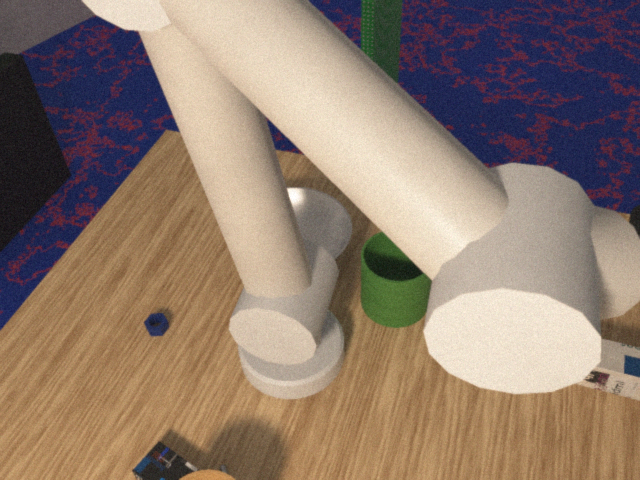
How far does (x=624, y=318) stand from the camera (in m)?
0.799

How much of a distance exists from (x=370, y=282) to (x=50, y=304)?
422 mm

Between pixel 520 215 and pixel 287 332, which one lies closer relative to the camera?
pixel 520 215

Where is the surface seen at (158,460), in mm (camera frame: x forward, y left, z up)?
(670, 166, -227)

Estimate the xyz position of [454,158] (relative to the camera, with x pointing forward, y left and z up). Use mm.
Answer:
(376, -78, 47)

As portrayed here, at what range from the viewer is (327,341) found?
750 mm

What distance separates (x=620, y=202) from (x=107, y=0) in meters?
2.210

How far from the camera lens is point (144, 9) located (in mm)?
432

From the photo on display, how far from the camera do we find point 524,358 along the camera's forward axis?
36.3 cm

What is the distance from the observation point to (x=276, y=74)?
39.1 centimetres

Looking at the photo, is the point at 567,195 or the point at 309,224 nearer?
the point at 567,195

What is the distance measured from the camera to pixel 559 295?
1.073ft

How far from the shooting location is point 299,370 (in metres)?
0.724

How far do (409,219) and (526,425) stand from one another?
0.428 meters

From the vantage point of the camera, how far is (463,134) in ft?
8.532

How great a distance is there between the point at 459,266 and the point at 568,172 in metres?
2.239

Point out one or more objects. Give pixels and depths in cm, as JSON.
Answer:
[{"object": "mug", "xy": [391, 295], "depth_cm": 76.0}]

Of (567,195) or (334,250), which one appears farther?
(334,250)
